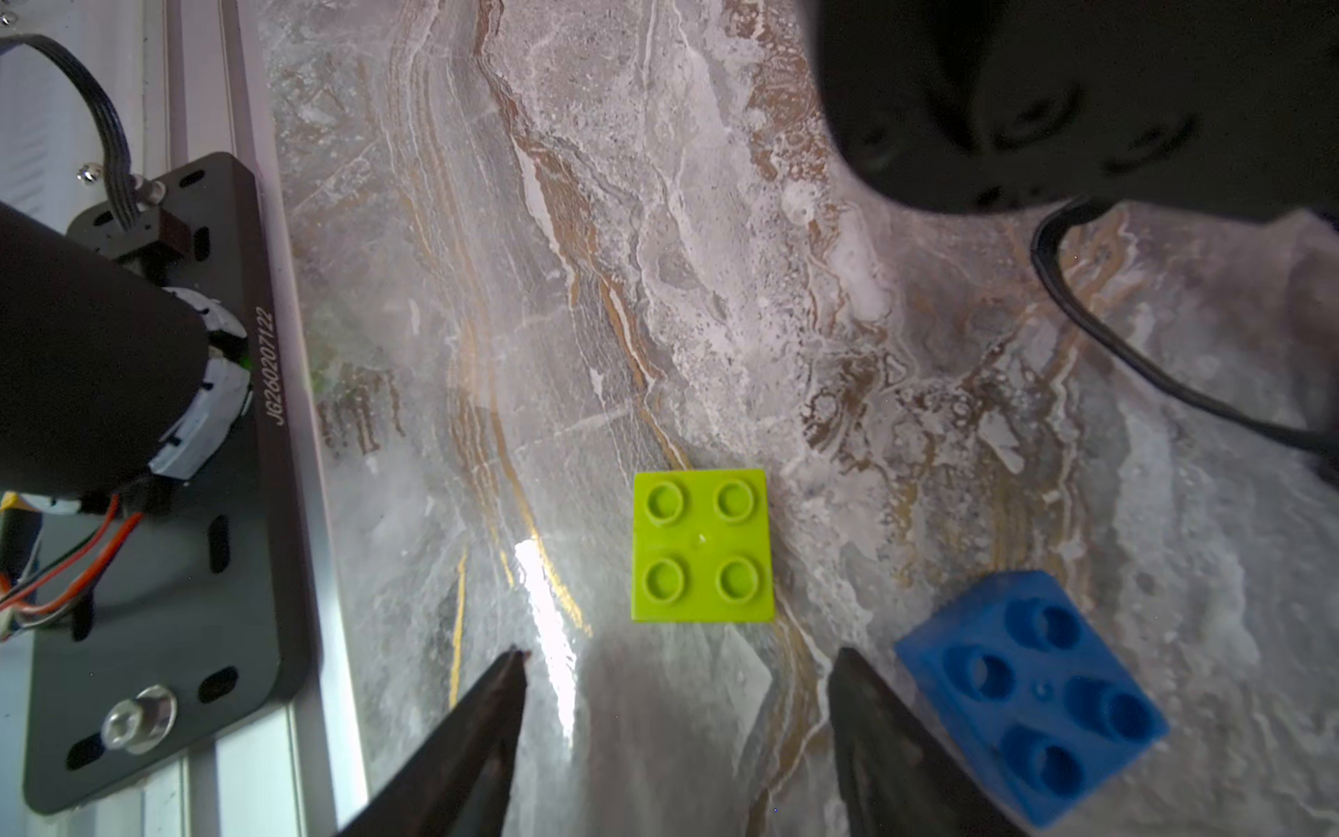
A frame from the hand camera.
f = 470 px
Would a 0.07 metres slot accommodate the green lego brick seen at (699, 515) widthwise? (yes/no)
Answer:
yes
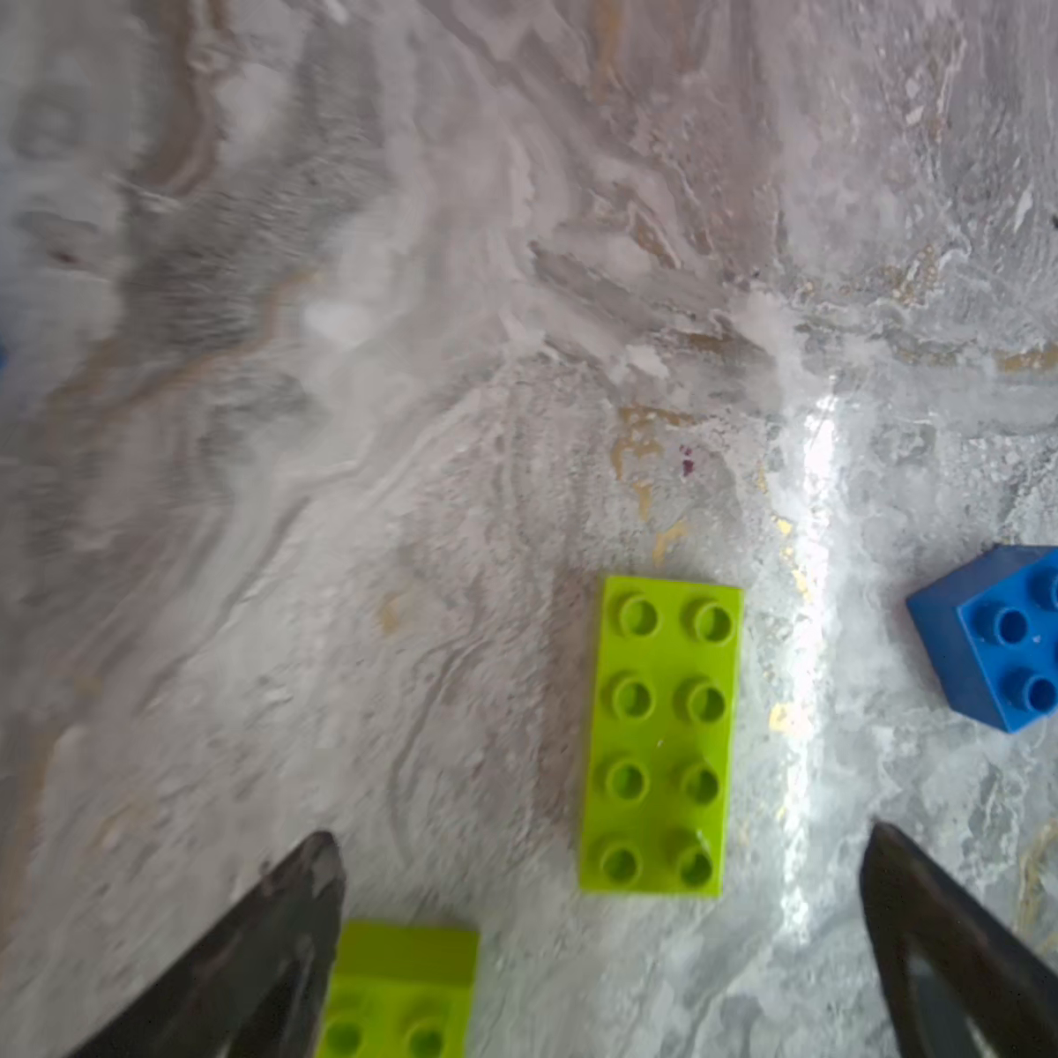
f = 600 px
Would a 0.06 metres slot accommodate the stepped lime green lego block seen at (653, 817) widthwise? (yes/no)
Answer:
yes
